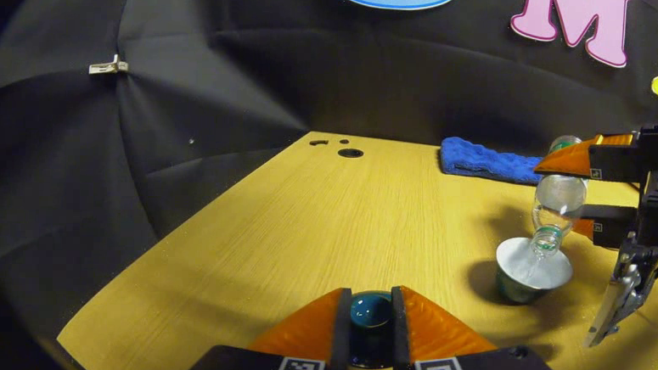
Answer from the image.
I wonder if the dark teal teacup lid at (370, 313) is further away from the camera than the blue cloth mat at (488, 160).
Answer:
no
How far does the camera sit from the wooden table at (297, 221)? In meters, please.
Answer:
about 0.338 m
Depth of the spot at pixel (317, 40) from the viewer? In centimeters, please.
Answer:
about 50.9 cm
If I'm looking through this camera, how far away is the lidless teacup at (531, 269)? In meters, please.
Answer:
about 0.184 m
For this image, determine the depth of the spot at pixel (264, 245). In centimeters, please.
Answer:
about 28.9 cm
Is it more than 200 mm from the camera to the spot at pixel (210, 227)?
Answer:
yes
